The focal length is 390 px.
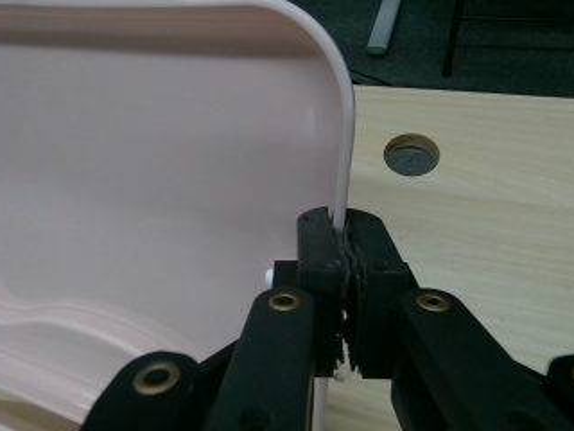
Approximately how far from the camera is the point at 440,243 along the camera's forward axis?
11.80 inches

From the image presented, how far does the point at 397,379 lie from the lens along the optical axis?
77mm

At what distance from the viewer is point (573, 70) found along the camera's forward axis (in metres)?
1.10

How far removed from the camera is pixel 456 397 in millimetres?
51

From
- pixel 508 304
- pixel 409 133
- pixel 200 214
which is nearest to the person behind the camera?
pixel 200 214

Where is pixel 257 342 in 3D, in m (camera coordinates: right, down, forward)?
(-0.005, 0.020, 0.062)

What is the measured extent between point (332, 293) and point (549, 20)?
155.9 cm

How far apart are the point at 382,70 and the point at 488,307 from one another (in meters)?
1.14

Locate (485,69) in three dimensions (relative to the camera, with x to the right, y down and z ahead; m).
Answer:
(0.610, -0.450, 1.170)

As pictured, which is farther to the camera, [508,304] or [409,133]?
[409,133]

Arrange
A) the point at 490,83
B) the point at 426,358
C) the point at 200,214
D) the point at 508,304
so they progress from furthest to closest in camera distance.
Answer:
the point at 490,83 > the point at 508,304 > the point at 200,214 > the point at 426,358

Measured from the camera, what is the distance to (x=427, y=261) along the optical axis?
0.29 m

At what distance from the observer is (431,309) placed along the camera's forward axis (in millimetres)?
70

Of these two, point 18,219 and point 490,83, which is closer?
point 18,219

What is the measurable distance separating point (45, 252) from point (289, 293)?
180 millimetres

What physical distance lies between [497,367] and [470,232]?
0.27 meters

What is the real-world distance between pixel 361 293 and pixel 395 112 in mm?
330

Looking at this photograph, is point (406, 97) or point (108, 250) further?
point (406, 97)

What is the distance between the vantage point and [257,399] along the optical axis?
5.1 centimetres

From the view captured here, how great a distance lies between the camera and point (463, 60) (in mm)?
1204

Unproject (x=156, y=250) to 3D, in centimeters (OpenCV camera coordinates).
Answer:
(-6.1, 1.6, 18.4)

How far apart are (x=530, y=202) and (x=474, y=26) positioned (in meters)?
1.23

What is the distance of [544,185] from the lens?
30.4 cm
